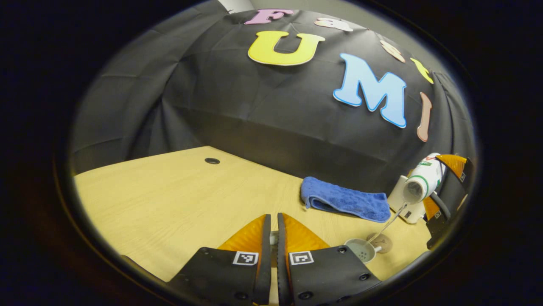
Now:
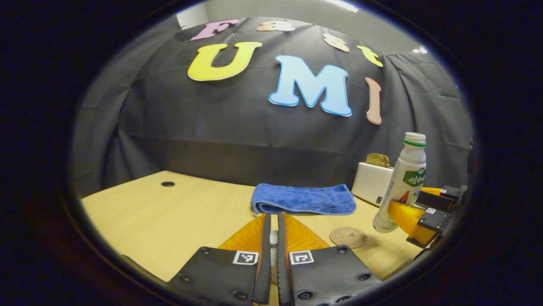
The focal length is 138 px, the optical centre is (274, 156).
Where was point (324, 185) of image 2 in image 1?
[366, 190]
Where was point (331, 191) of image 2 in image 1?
[371, 197]
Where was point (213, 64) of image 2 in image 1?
[275, 50]
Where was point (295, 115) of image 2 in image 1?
[355, 116]
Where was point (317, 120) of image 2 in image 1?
[374, 125]
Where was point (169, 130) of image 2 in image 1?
[221, 107]
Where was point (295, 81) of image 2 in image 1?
[359, 82]
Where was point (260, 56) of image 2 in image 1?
[323, 50]
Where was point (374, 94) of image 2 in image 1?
[426, 111]
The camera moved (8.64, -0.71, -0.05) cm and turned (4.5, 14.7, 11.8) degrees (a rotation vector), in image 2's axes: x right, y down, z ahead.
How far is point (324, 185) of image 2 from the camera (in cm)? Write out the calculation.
Same point in image 1: (366, 190)
Lens distortion: too large to triangulate
Depth ≈ 70.1 cm
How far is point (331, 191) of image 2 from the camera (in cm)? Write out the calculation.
Same point in image 1: (371, 197)
Lens distortion: too large to triangulate
Depth ≈ 56.3 cm
